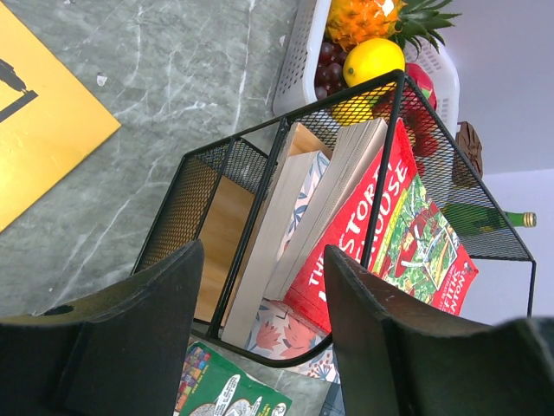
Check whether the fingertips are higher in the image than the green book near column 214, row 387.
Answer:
Yes.
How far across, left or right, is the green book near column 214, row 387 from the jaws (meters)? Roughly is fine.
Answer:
Left: 0.05 meters.
